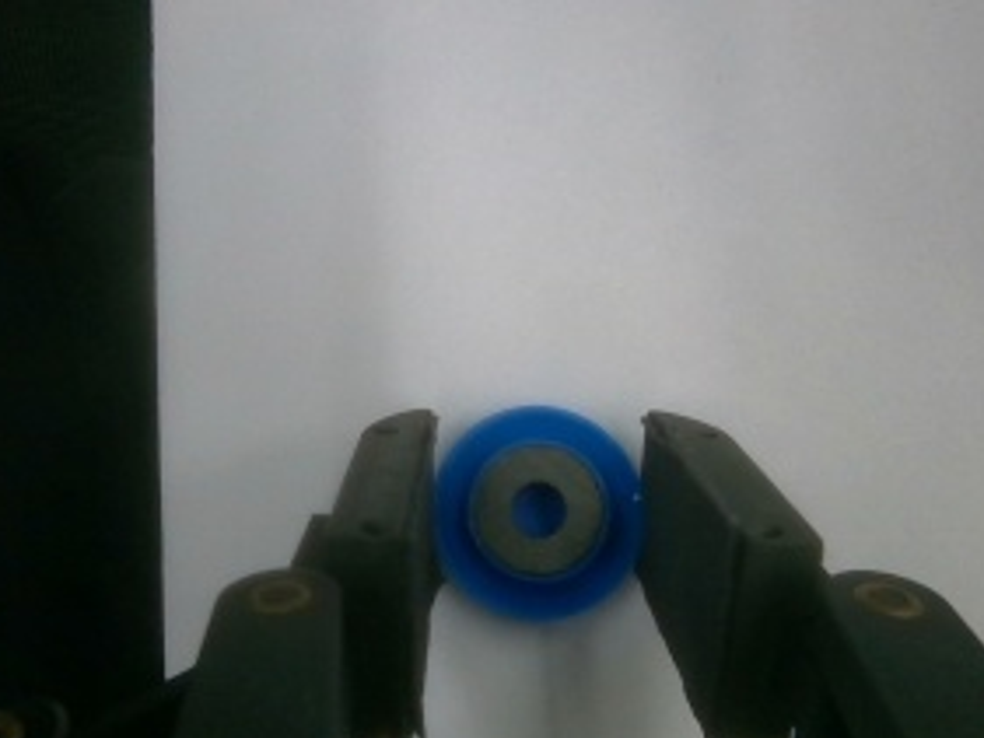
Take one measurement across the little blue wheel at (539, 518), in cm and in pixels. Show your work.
Actual size: about 2.9 cm
Edges: (539, 407), (539, 620)
Size in pixels = 620 - 407 = 213 px
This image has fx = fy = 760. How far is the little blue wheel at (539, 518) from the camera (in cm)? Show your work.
Depth = focal length * actual size / size in pixels = 760 * 2.9 / 213 = 10.3 cm
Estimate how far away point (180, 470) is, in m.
0.114
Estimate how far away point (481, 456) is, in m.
0.097
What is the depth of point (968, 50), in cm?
11.9
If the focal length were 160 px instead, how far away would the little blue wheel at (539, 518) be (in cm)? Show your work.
Depth = focal length * actual size / size in pixels = 160 * 2.9 / 213 = 2.2 cm
